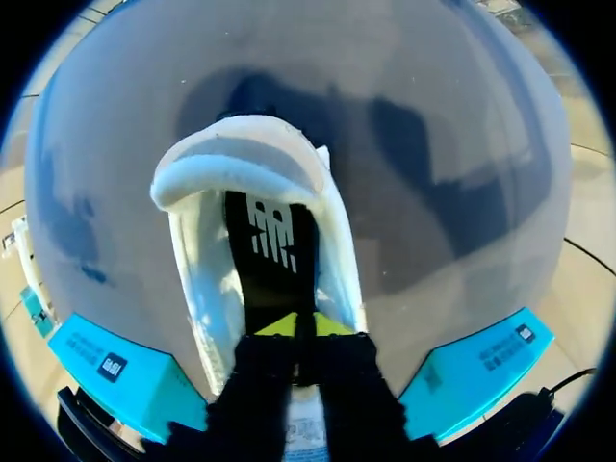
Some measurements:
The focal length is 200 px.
Input: Distance of the insole at [271, 255] from the lens (inches)? A rough figure will do. Number only.
Output: 5
Input: Let me know the depth of pixel [253, 230]. Use inches. A rough figure will do. Number only.
Output: 5
Input: Is pixel [405, 312] in excess of 4in from the lens? Yes or no?
Output: yes
